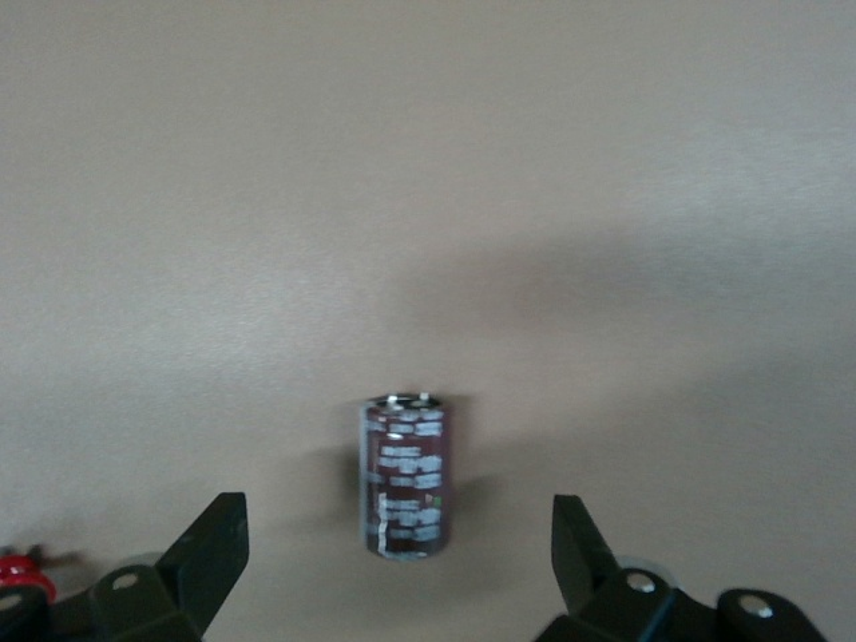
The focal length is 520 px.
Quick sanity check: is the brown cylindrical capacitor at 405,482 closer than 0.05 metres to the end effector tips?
Yes.
